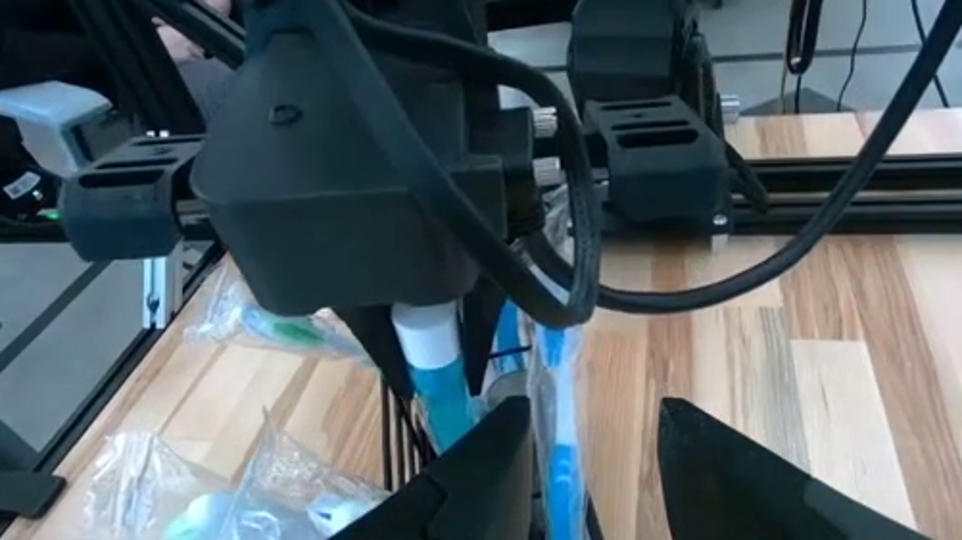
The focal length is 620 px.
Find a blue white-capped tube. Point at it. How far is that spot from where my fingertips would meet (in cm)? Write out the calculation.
Where the fingertips would meet: pixel (596, 420), depth ≈ 10.9 cm
Blue white-capped tube: pixel (427, 323), depth ≈ 20.1 cm
Forward = object depth − fingertip depth = 20.1 − 10.9 = 9.2 cm
Right of the fingertips ≈ -4.6 cm
Down from the fingertips ≈ -1.6 cm
Total distance = √(forward² + right² + down²) = √(9.2² + (-4.6)² + (-1.6)²) = 10.4 cm
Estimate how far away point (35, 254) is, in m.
2.113
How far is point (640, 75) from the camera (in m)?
0.371
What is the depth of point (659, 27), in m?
0.356
